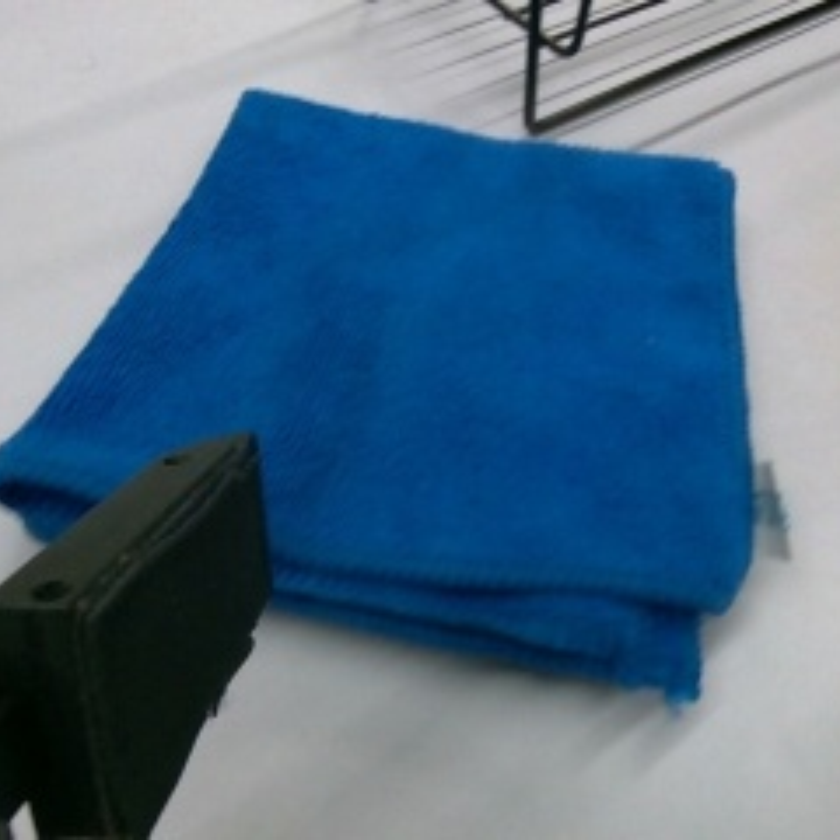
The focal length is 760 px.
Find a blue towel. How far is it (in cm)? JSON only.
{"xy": [425, 299], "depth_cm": 19.7}
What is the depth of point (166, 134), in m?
0.250
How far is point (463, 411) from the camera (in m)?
0.179
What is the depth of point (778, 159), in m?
0.260
